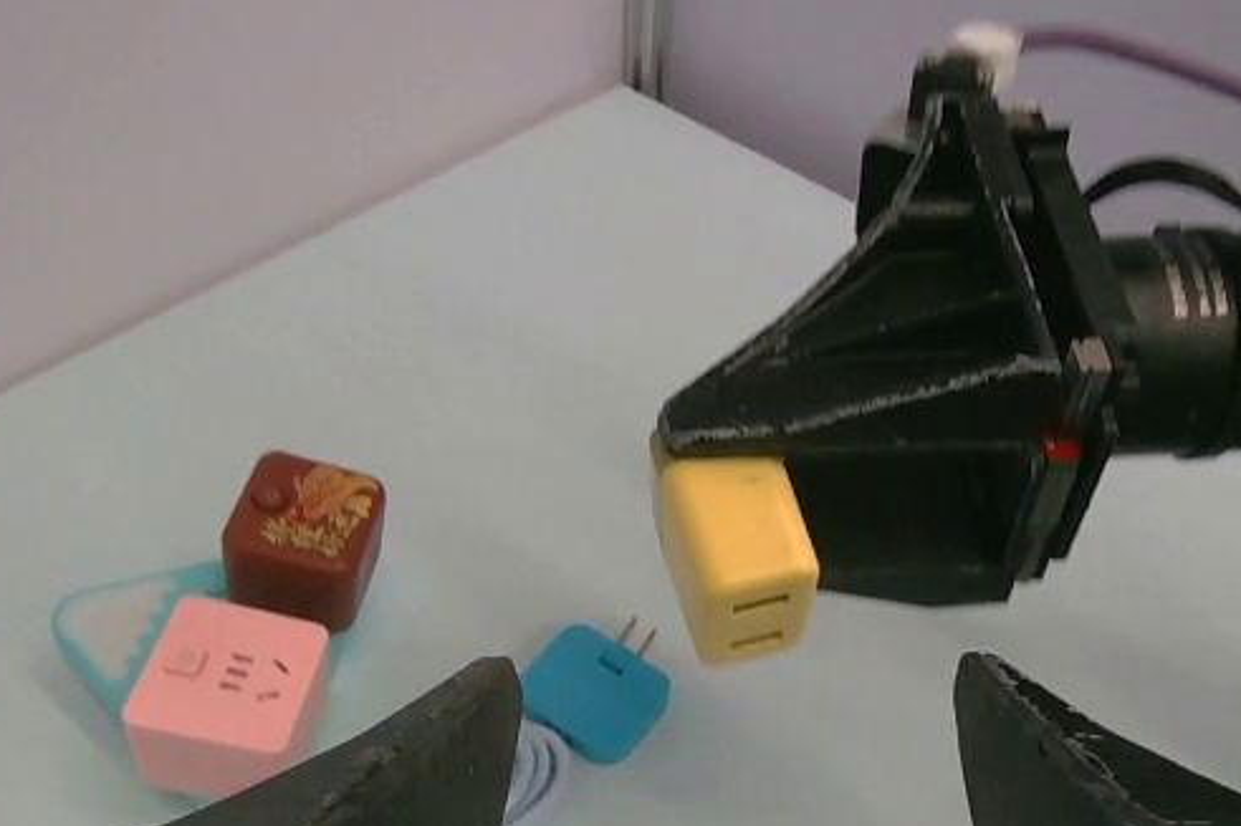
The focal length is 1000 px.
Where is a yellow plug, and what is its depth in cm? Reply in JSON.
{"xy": [736, 562], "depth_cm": 20.3}
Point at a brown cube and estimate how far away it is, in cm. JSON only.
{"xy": [302, 534], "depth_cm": 42.1}
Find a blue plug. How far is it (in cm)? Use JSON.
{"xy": [597, 690], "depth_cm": 47.6}
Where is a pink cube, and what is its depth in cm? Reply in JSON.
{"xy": [226, 690], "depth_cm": 37.6}
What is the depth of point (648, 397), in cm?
63.1
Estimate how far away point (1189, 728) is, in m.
0.52
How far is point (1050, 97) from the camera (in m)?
0.69
